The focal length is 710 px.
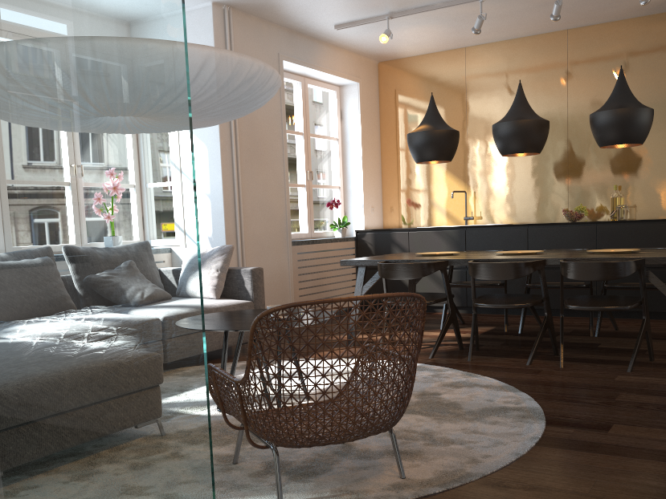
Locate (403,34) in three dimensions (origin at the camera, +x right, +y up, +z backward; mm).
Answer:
(698, 2111, -7200)

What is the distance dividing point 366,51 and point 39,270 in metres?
6.47

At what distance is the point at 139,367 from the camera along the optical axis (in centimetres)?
167

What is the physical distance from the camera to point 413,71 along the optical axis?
26.7 ft

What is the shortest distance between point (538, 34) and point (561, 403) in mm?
4929

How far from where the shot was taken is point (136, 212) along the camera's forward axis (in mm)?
1641

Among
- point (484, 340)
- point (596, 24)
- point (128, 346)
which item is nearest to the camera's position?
point (128, 346)

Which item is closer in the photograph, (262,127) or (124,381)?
(124,381)

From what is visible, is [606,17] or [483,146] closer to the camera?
[606,17]

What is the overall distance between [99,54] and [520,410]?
2.59 metres

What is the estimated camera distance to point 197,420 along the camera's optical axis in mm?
1581

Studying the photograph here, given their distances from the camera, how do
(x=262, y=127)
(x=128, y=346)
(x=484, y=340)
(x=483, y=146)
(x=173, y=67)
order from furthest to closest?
(x=483, y=146)
(x=262, y=127)
(x=484, y=340)
(x=128, y=346)
(x=173, y=67)

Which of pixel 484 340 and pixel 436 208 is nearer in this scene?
pixel 484 340

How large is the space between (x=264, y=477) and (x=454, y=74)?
6.14 m

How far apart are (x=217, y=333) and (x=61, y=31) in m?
3.47

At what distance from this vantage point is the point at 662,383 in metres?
3.91

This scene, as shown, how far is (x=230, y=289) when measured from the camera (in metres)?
5.50

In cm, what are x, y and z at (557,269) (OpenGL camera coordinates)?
(212, -19, -670)

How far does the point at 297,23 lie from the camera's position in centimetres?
666

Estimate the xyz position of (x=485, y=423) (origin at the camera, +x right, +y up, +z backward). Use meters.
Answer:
(0.71, -0.81, -3.23)

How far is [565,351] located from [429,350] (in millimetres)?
959

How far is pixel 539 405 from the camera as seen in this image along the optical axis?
3517 mm

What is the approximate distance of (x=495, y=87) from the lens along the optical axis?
301 inches
